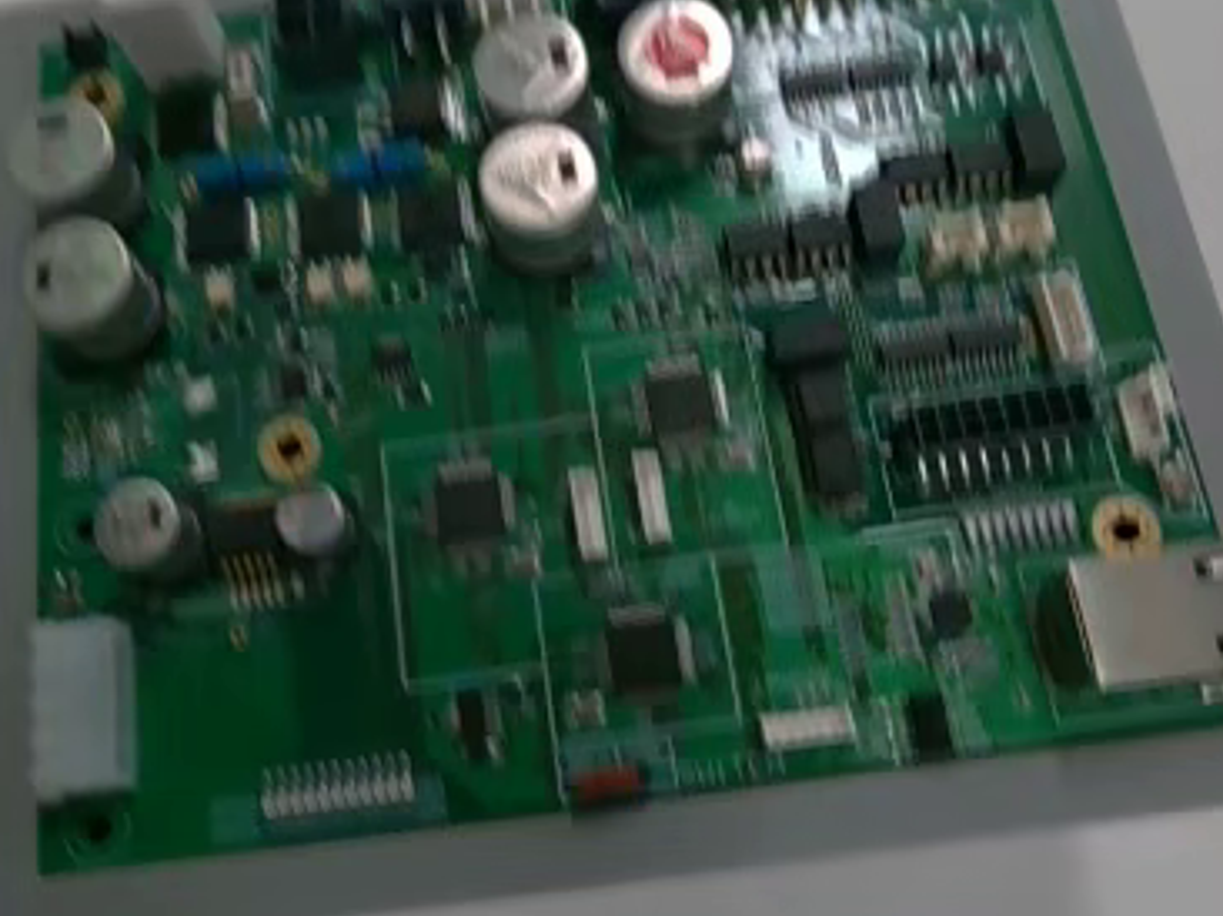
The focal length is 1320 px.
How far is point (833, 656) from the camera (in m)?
0.183
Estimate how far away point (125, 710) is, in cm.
18.9
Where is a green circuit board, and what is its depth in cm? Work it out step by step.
Pixel: (843, 419)
Endpoints: (43, 462), (1148, 310)
Apparent size = sqrt((1148 - 43)^2 + (462 - 310)^2) = 1115 px
Physical size: about 16.9 cm
Distance = focal length * physical size / apparent size = 1320 * 16.9 / 1115 = 20.0 cm
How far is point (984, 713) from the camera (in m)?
0.178
